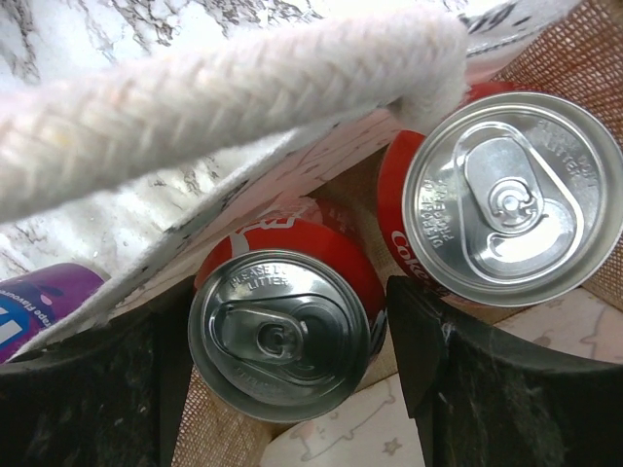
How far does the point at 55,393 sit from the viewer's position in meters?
0.061

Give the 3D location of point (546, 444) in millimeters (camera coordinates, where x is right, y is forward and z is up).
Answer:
(35, 57, -32)

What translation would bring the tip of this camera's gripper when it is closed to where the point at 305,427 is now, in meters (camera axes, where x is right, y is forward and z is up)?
(0.002, 0.078, -0.096)

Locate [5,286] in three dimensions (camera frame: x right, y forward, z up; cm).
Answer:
(-16.1, 19.7, -2.7)

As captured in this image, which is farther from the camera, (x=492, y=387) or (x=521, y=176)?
(x=521, y=176)

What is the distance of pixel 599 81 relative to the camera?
98 mm

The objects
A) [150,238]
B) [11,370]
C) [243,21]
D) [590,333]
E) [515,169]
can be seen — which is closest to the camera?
[11,370]

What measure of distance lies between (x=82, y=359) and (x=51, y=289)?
0.555 ft

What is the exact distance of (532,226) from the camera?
95 mm

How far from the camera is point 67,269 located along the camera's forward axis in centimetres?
23.3

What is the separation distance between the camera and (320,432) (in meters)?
0.215

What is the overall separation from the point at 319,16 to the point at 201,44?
6.8 centimetres

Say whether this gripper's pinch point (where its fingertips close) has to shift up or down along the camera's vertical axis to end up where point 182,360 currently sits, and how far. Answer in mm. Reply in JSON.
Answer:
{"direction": "down", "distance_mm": 22}

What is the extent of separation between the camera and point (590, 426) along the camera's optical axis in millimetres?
49

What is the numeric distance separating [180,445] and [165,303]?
0.219ft

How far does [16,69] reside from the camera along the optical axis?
0.766ft

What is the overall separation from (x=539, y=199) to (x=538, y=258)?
0.015m

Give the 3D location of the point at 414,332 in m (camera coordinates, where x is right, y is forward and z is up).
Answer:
(0.030, 0.113, -0.029)

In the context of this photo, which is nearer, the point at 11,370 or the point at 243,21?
the point at 11,370

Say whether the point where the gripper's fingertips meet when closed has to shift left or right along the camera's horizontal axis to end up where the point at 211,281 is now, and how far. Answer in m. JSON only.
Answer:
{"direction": "left", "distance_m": 0.023}

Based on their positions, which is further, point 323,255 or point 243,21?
point 243,21

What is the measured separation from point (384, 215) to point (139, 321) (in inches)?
2.79

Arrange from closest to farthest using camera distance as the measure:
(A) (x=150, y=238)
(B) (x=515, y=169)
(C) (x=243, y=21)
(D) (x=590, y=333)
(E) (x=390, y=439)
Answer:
(B) (x=515, y=169) → (D) (x=590, y=333) → (E) (x=390, y=439) → (C) (x=243, y=21) → (A) (x=150, y=238)

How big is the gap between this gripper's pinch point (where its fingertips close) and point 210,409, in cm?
7.6

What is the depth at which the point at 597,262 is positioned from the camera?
0.095 metres

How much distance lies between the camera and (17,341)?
0.579 ft

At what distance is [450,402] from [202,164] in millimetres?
187
